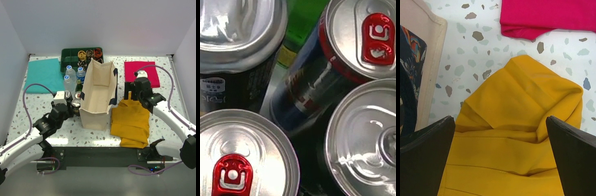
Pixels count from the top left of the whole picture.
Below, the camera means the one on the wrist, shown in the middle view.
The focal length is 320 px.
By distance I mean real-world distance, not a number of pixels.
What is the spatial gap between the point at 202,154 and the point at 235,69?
34 millimetres

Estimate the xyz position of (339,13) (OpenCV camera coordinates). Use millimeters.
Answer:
(18, -38, 153)

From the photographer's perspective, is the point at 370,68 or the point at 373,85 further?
the point at 370,68

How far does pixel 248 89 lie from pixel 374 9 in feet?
0.23

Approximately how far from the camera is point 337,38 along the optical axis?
0.15 meters

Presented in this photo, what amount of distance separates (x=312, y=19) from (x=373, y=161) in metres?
0.13

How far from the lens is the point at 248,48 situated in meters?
0.12

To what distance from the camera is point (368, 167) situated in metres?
0.12

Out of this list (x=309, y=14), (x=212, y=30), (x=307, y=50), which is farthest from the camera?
(x=309, y=14)

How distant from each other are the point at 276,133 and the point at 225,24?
0.04 metres

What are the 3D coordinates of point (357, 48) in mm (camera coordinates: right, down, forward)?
(26, -22, 150)

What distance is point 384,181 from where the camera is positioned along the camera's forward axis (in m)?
0.12

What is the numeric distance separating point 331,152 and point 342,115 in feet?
0.05

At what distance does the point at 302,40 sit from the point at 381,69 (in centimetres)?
9.8

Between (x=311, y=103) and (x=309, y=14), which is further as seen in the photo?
(x=309, y=14)

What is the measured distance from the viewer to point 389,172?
118 millimetres

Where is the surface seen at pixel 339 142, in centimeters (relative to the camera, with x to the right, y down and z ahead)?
(1.5, 1.6, 11.8)

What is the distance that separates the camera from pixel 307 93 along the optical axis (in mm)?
182

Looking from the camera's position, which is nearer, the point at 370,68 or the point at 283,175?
the point at 283,175

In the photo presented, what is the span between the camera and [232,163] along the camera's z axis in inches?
4.49

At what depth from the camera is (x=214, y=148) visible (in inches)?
4.54

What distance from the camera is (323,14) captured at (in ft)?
0.50

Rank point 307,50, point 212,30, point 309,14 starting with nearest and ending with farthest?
1. point 212,30
2. point 307,50
3. point 309,14
